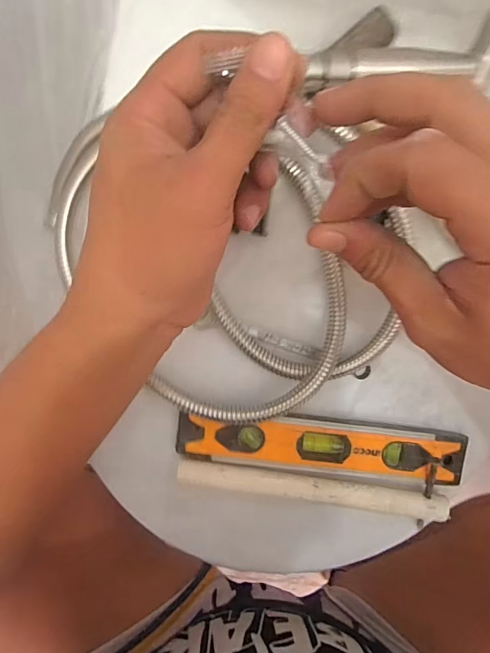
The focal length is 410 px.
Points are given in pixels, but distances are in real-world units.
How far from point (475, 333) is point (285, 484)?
0.198m

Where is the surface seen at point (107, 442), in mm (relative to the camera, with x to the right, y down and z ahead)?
(-107, 90, 316)

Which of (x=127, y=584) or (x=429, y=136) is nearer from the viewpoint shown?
(x=429, y=136)

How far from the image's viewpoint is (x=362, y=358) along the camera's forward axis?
11.93 inches

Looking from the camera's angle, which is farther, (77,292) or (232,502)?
(232,502)

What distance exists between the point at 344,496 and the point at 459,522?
0.261 meters

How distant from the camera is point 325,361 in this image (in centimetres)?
29.6

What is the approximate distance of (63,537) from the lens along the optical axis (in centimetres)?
37.0

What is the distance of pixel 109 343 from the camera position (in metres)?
0.176

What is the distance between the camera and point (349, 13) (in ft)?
0.890

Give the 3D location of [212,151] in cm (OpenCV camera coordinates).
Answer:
(-1.3, -6.7, 16.0)

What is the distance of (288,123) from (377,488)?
0.861ft

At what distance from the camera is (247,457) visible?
1.018 ft

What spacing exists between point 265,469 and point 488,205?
0.773 ft

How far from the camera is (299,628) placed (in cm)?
33.0

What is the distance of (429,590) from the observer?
489 millimetres

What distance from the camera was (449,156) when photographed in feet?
0.457

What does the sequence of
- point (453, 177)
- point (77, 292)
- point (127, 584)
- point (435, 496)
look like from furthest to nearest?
point (127, 584), point (435, 496), point (77, 292), point (453, 177)

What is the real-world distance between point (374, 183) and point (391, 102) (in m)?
0.033

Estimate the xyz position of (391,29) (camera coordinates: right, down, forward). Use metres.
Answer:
(0.093, -0.190, 0.273)

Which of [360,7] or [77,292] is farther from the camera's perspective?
[360,7]

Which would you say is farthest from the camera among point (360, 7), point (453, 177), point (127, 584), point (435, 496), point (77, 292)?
point (127, 584)
